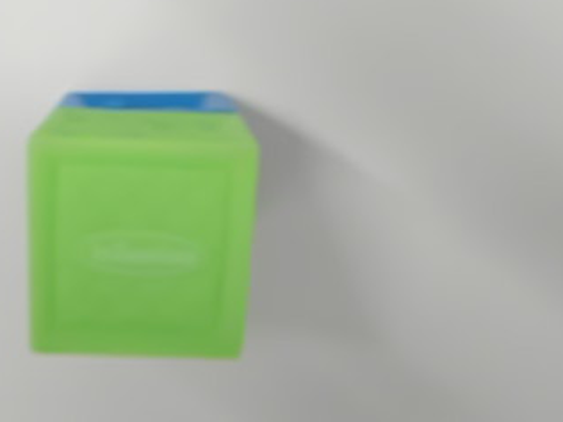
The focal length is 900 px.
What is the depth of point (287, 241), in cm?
32.6
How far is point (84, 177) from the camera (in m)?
0.209
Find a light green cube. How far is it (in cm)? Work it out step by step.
Position in the image: (141, 177)
Endpoints: (31, 225), (252, 225)
Size in pixels = 252 − 31 = 221 px
Physical size ≈ 5.2 cm
Depth = focal length × physical size / size in pixels = 900 × 5.2 / 221 = 21.2 cm
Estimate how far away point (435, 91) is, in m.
0.312
